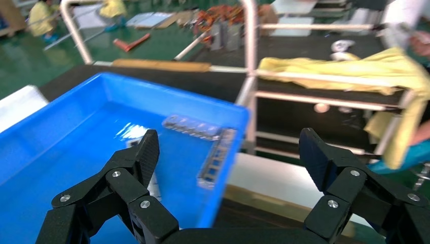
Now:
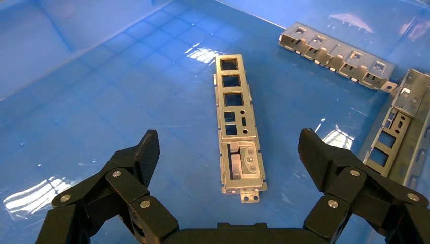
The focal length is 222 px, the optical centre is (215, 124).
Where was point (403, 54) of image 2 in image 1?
[219, 121]
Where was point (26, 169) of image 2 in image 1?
[14, 231]
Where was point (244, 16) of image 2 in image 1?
[143, 112]
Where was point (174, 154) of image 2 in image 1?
hidden
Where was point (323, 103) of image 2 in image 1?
[187, 153]
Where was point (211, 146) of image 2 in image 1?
hidden
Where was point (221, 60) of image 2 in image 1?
[129, 142]
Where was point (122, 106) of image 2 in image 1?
[74, 180]
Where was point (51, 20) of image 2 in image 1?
[20, 139]
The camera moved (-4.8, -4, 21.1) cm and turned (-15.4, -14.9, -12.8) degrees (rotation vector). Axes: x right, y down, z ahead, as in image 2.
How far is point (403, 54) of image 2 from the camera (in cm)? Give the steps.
Same point in image 1: (219, 121)
Lens distortion: small
Corrected for the turn = (219, 121) rotated by (15.4, 14.9, 12.8) degrees = (287, 66)
Shift in x = 287 - 403 = -116 px
Pixels from centre = 287 - 215 = 72 px
Depth = (focal length · move right - pixels from centre · move ahead) / shift = (222 · (-4.8) - 72 · 21.1) / (-116) = (-1065.6 - 1519.2) / (-116) = -2584.8 / (-116) = 22.3 cm
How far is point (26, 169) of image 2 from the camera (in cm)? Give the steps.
Same point in image 1: (14, 231)
Lens distortion: small
Corrected for the turn = (14, 231) rotated by (15.4, 14.9, 12.8) degrees = (100, 123)
Shift in x = 100 - 26 = 74 px
Pixels from centre = 100 - 215 = -115 px
Depth = (focal length · move right - pixels from centre · move ahead) / shift = (222 · (-4.8) - (-115) · 21.1) / 74 = (-1065.6 - (-2426.5)) / 74 = 1360.9 / 74 = 18.4 cm
